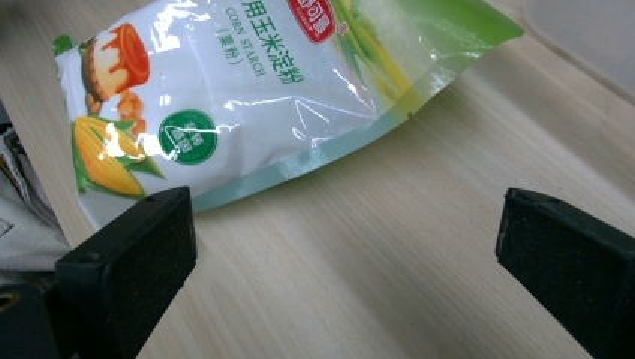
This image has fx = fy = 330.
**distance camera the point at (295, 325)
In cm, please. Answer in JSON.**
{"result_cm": 15.2}

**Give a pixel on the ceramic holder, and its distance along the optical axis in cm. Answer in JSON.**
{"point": null, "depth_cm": null}

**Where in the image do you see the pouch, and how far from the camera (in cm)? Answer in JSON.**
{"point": [247, 90], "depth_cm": 14.9}

